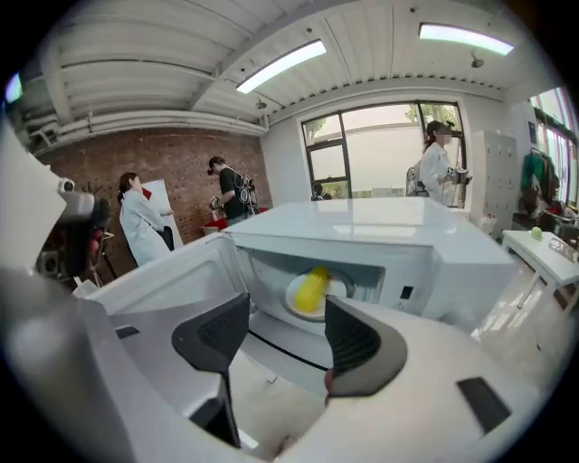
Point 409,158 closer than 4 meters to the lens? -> Yes.
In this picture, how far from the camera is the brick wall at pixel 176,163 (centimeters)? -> 176.0 centimeters.
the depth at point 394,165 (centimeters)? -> 225.3 centimeters.
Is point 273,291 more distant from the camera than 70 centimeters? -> No.
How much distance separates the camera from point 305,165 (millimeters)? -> 3027 millimeters.
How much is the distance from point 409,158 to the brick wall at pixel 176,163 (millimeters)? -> 4305 millimeters.
